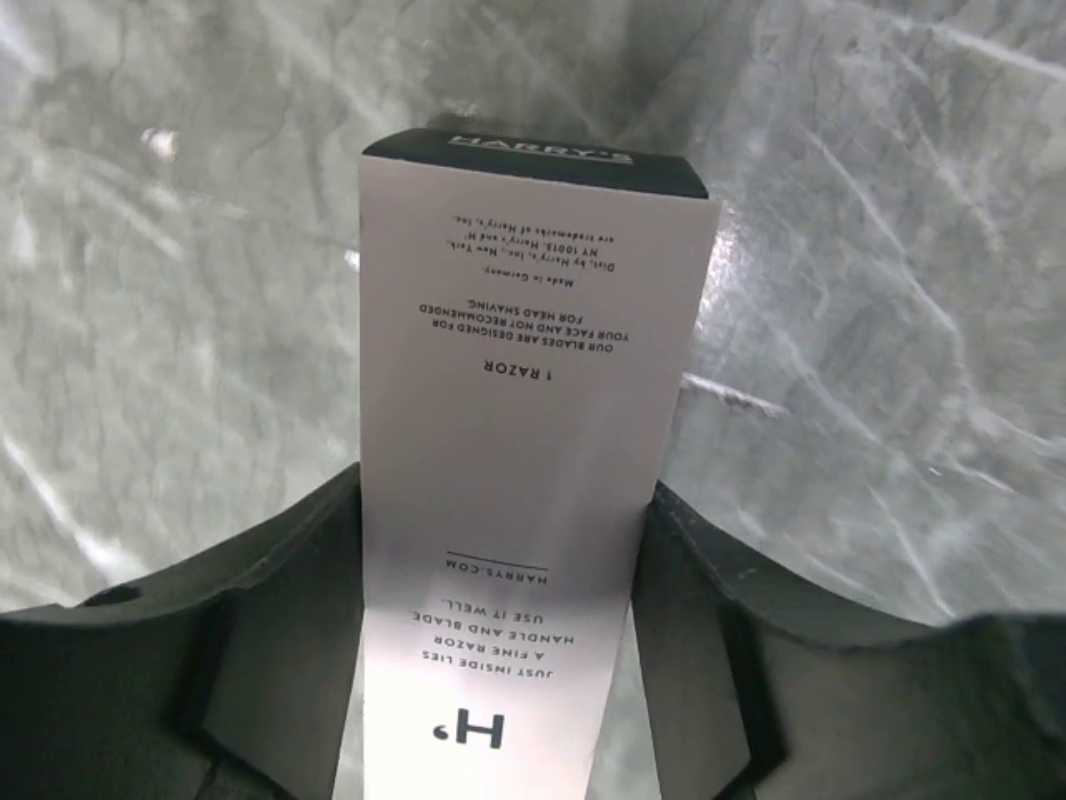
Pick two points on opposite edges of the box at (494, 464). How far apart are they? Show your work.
True size ≈ 5.4 cm
Opposite edges: (362, 464), (660, 464)
Apparent size = 660 - 362 = 298 px
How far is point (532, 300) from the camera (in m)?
0.104
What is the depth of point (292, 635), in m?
0.091
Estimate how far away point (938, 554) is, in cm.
17.0
